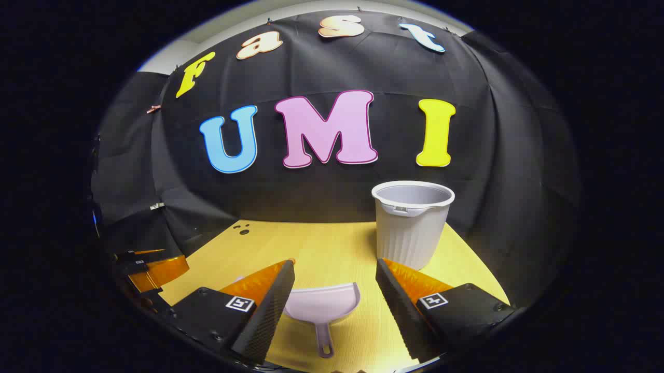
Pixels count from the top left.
How much distance lies between the surface at (369, 174) and the lilac plastic dustpan seen at (322, 305), point to point?

55.3 cm

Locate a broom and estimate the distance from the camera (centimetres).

Not in the image

Guess how far the white ribbed bin is from the lens.

33.6 cm

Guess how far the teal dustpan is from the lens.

Not visible

